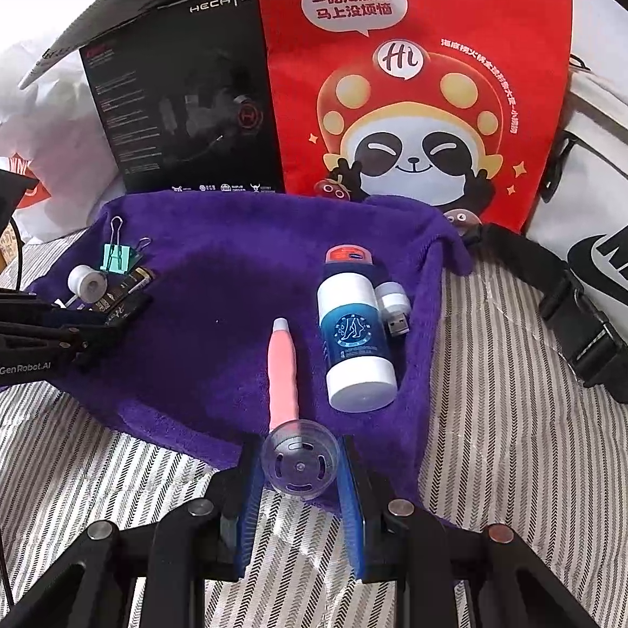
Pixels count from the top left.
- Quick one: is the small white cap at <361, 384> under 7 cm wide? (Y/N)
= Y
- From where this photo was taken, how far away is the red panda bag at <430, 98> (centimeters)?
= 17.3
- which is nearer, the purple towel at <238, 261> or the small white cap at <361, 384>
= small white cap
